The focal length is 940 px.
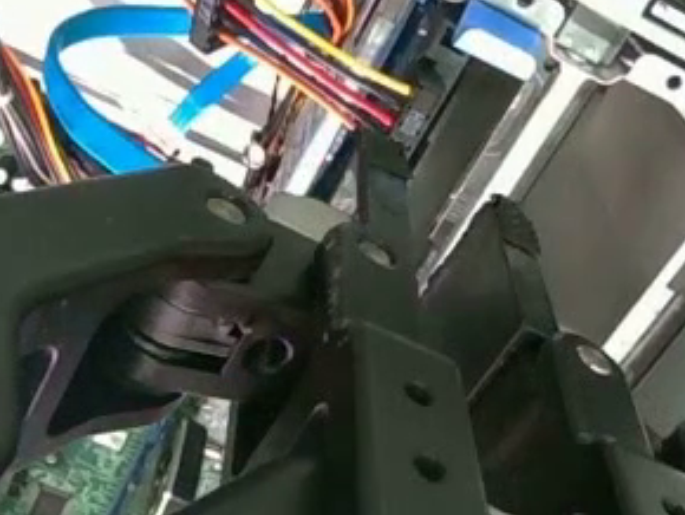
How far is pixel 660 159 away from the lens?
261 millimetres

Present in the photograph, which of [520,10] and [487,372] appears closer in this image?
[487,372]

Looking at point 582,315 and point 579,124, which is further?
point 579,124

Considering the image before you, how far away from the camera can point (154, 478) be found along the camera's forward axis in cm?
37.4

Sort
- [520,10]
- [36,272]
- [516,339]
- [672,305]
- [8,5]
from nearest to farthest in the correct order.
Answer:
1. [36,272]
2. [516,339]
3. [520,10]
4. [672,305]
5. [8,5]

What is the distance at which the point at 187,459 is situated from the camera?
36.7 cm

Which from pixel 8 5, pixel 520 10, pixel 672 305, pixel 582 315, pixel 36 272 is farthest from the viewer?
pixel 8 5

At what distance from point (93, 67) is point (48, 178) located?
0.221ft

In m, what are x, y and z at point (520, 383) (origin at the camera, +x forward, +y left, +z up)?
(0.119, -0.023, -0.016)

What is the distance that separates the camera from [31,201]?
9.5 centimetres

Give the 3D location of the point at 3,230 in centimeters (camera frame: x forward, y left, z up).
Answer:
(8.9, 3.2, 0.3)

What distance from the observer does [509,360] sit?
0.12 m

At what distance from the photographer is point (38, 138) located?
291 mm

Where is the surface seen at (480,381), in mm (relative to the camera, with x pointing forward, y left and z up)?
(126, -19, -17)

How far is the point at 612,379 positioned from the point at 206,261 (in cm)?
5.3

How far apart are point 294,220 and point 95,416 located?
0.133 ft

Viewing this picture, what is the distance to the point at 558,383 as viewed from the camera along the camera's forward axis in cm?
11.1

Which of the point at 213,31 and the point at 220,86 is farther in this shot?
the point at 220,86

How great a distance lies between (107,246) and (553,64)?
129 millimetres

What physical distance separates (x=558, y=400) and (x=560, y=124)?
263mm

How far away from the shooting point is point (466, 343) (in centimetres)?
13.5

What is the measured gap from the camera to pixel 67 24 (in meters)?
0.20
